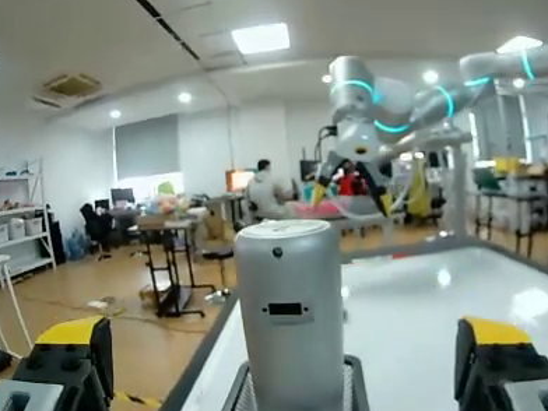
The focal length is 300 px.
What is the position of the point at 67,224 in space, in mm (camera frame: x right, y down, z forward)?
(-3712, 372, 4391)

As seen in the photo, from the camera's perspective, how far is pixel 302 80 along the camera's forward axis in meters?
4.386

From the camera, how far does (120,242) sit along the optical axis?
198.45 inches

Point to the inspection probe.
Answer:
[291, 326]

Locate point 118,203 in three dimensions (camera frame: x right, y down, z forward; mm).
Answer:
(-3049, -18, 5232)

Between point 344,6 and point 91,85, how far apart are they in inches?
137.30

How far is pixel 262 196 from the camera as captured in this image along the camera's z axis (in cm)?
417.3

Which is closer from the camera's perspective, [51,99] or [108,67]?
[108,67]

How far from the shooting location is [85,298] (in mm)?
2520

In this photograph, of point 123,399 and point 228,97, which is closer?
point 123,399

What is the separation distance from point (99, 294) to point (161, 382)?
70.05 inches

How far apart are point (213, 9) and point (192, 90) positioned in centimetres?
201.1

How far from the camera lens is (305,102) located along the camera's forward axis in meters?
5.123

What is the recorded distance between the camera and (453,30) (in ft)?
8.677

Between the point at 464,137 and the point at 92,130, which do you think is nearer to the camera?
the point at 464,137

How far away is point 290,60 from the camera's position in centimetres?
369.7

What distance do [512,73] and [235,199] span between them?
4.513m

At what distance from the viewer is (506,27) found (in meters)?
2.274
